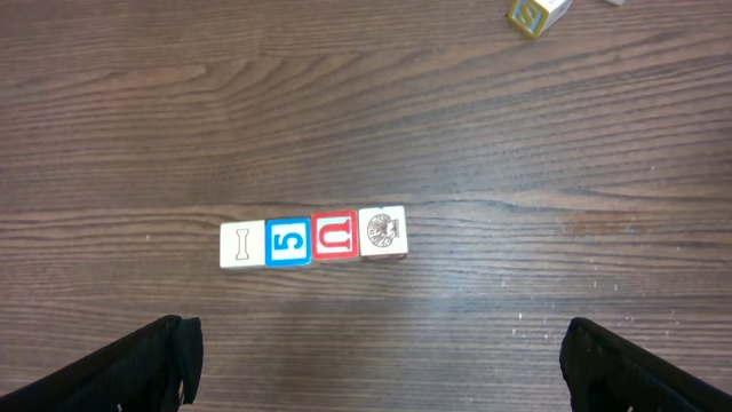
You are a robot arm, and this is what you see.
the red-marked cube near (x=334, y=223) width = 2.9 centimeters
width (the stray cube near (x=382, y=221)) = 2.9 centimeters
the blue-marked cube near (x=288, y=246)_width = 2.9 centimeters
